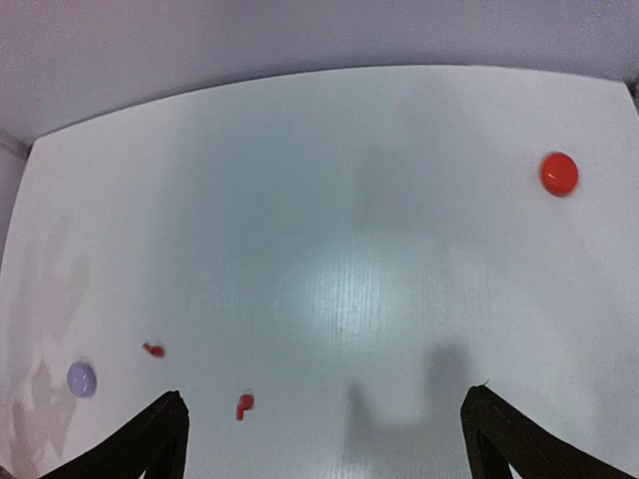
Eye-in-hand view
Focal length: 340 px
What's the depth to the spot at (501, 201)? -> 12.9 in
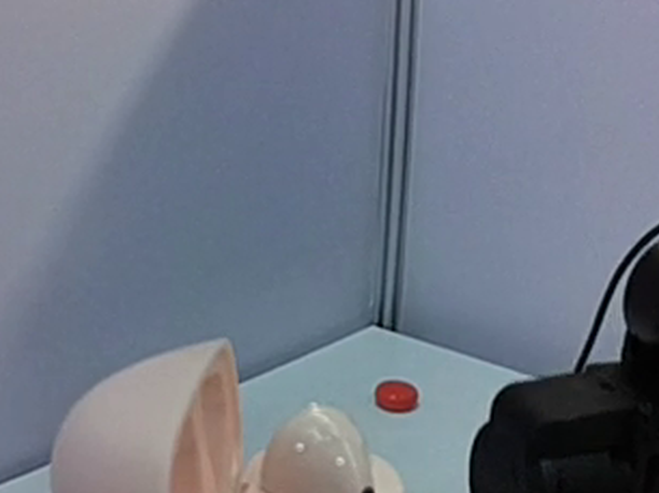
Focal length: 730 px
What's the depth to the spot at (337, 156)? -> 36.8 in
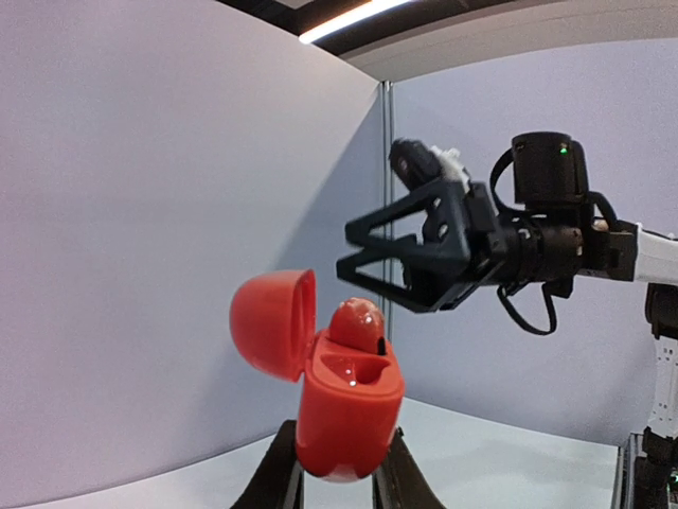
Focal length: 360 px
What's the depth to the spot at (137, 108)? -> 20.2 in
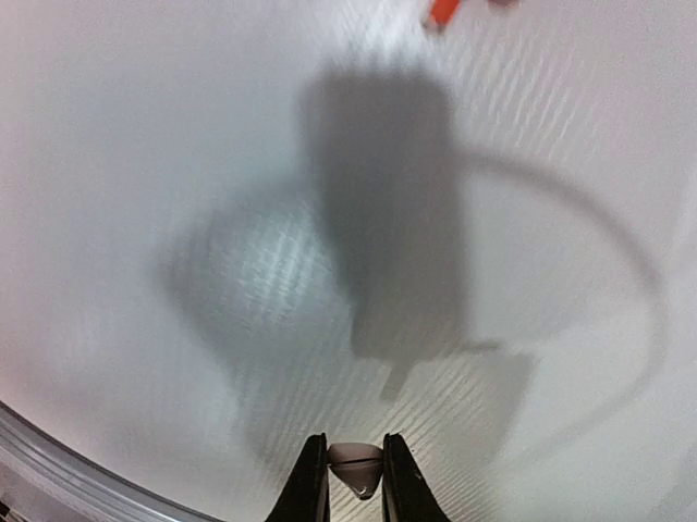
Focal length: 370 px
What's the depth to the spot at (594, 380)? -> 4.5 in
